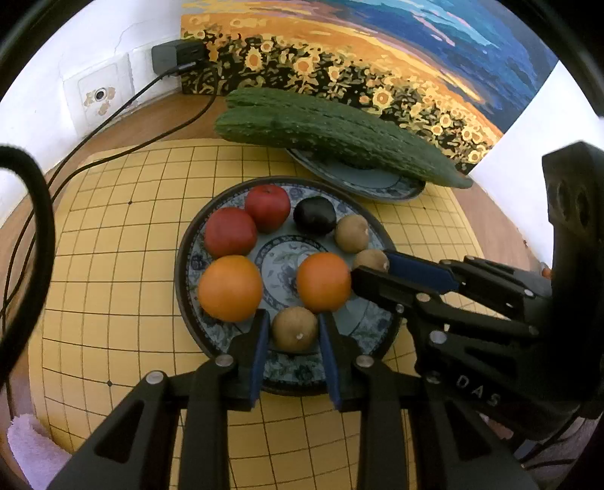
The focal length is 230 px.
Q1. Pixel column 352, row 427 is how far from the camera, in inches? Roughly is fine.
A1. 4 in

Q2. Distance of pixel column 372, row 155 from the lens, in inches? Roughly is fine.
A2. 7 in

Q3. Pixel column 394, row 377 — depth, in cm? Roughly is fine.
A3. 7 cm

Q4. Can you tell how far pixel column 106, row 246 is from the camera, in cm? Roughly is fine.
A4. 13 cm

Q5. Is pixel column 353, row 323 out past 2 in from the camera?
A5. yep

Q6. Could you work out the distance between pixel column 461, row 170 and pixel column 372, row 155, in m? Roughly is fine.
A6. 0.28 m

